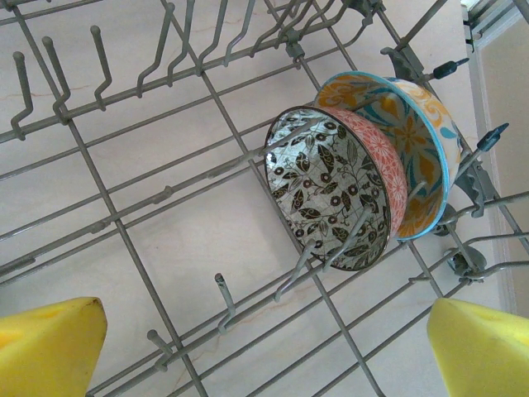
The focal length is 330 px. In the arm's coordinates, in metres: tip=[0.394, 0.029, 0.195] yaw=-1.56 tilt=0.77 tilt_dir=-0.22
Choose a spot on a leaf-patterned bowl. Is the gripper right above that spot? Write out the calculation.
Leaf-patterned bowl: pixel (331, 194)
Where the gripper would land: (230, 303)
Gap right in the image ≈ 0.087 m
Gap up in the image ≈ 0.084 m
Image right, in the arm's axes = (cos(yaw), sin(yaw)) = (cos(-1.56), sin(-1.56)) = (0.011, -1.000)
Image up, in the arm's axes = (-sin(yaw), cos(yaw)) = (1.000, 0.011)
Move = gap right × image right + gap up × image up = 0.087 × (0.011, -1.000) + 0.084 × (1.000, 0.011) = (0.085, -0.086) m
New position = tip + move = (0.394, 0.029) + (0.085, -0.086) = (0.479, -0.057) m
Length of the move = √(0.085² + (-0.086)²) = 0.121 m
Lined up (within 0.02 m)? 0.121 ≥ 0.02, so no
